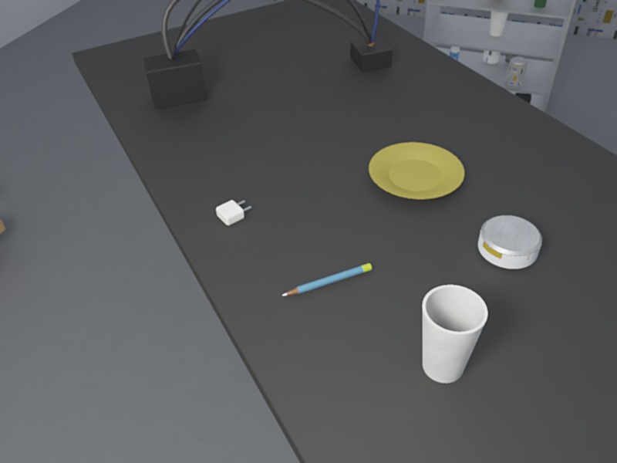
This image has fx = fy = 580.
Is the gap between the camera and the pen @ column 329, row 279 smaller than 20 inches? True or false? False.
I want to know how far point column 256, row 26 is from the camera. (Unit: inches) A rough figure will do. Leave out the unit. 58
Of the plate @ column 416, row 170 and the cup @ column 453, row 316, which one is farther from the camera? plate
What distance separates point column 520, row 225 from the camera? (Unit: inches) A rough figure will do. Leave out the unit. 33
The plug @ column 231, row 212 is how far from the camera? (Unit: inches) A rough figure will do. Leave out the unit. 36
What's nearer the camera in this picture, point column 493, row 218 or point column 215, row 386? point column 493, row 218
